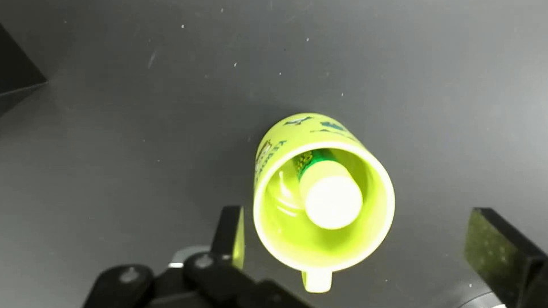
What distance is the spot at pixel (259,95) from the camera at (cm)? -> about 32.6 centimeters
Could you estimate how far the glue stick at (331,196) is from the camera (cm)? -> about 22.3 centimeters
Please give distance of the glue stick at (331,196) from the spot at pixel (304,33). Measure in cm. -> about 14.4 centimeters
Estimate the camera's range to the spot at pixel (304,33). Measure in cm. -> about 31.4 centimeters
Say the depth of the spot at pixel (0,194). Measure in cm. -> about 34.1 centimeters
